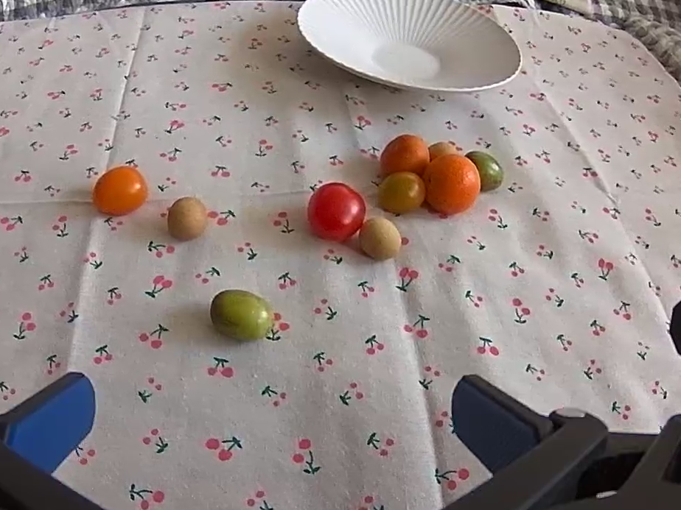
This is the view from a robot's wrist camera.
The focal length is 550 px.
Query: To drag the red tomato near (336,211) away from the orange fruit near (450,178), should I pull it rightward in the picture?
Result: No
Query: Sweeping your gaze down the frame from its upper edge, which would you notice first, the red tomato near (336,211) or the green fruit near (242,314)?
Result: The red tomato
